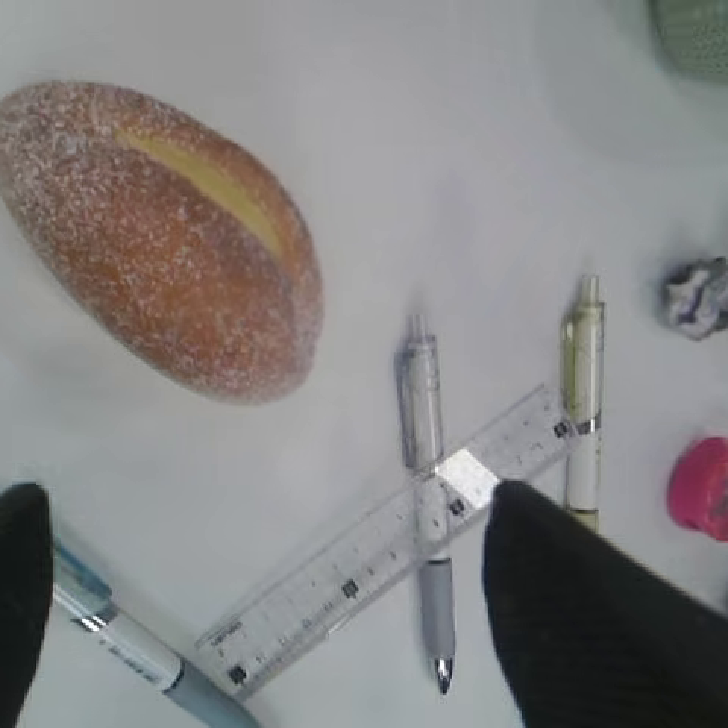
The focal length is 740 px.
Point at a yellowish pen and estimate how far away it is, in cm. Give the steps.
Position in the image: (583, 395)
Edge pixels: (561, 402), (601, 402)
Size in the image = 601 - 561 = 40 px
True size ≈ 1.7 cm
Depth = focal length × true size / size in the image = 740 × 1.7 / 40 = 31.4 cm
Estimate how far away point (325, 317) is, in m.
0.264
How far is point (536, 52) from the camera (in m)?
0.286
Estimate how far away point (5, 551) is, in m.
0.099
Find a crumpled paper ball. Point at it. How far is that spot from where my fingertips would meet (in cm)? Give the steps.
Where the fingertips would meet: pixel (269, 535), depth ≈ 12.0 cm
Crumpled paper ball: pixel (702, 296), depth ≈ 31.5 cm
Forward = object depth - fingertip depth = 31.5 - 12.0 = 19.5 cm
Right of the fingertips ≈ 18.5 cm
Down from the fingertips ≈ -5.0 cm
Total distance = √(forward² + right² + down²) = √(19.5² + 18.5² + (-5.0)²) = 27.3 cm
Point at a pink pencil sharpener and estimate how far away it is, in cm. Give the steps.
Position in the image: (706, 487)
Edge pixels: (702, 437), (702, 533)
Size in the image = 533 - 437 = 96 px
True size ≈ 4.1 cm
Depth = focal length × true size / size in the image = 740 × 4.1 / 96 = 31.6 cm
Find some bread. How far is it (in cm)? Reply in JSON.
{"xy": [155, 243], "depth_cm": 18.0}
